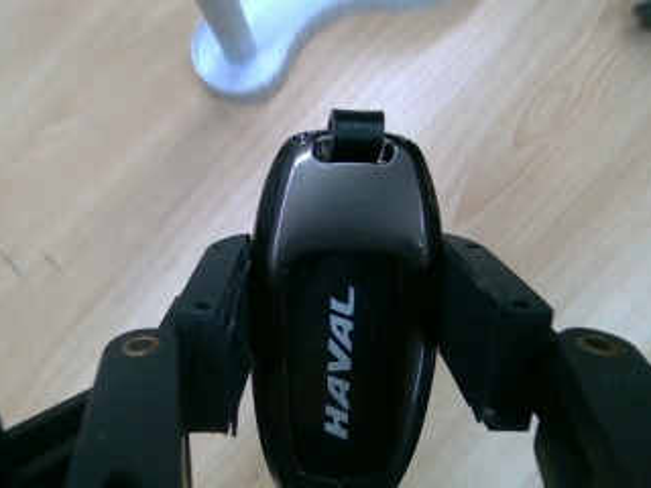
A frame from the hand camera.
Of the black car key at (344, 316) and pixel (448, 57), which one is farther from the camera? Pixel (448, 57) sits farther back.
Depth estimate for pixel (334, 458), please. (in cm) Roughly 9.8 cm.
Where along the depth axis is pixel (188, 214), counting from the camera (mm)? It's roughly 263 mm from the lens.
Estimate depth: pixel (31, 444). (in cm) It's 6.1 cm away.
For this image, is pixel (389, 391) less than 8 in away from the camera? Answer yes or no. Yes
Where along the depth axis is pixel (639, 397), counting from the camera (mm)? 60 mm from the camera.
